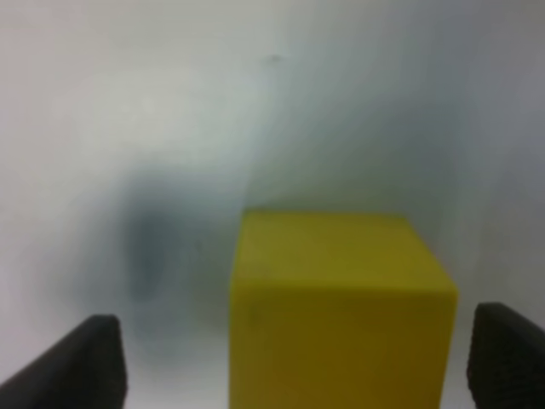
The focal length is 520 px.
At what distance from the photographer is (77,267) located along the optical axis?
0.392 feet

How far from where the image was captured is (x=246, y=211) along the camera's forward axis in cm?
11.8

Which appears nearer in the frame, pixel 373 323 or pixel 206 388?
pixel 373 323

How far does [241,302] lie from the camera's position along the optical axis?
9.0cm

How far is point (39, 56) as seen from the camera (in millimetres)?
105

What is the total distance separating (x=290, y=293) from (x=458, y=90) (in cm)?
5.9

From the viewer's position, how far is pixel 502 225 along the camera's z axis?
0.122 meters

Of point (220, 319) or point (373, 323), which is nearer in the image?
point (373, 323)

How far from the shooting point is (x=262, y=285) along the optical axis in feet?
0.294

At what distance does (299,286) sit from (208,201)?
3.6cm

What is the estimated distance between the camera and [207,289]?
123 millimetres

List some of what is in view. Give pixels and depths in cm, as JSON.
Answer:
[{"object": "yellow cube", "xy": [336, 308], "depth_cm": 9.1}]

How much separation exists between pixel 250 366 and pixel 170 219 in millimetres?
40

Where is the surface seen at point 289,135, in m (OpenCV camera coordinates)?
(0.003, -0.015, 0.114)

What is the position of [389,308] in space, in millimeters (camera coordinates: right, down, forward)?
(20, 18, 92)

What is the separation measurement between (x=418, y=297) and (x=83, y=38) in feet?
0.268

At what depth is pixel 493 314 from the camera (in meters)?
0.108
